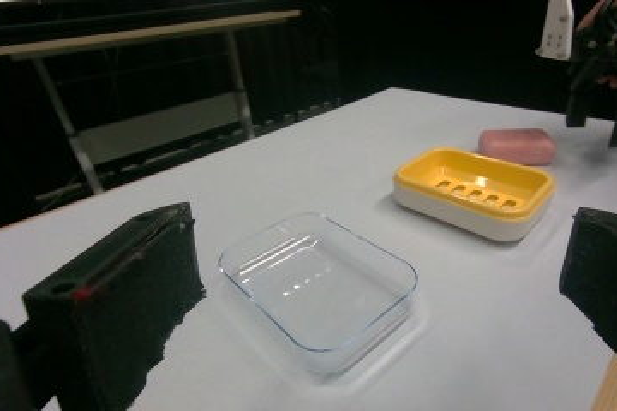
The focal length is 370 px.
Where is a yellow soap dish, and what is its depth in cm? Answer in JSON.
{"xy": [484, 192], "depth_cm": 37.2}
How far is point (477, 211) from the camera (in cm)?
30.6
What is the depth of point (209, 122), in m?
1.86
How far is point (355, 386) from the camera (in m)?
0.21
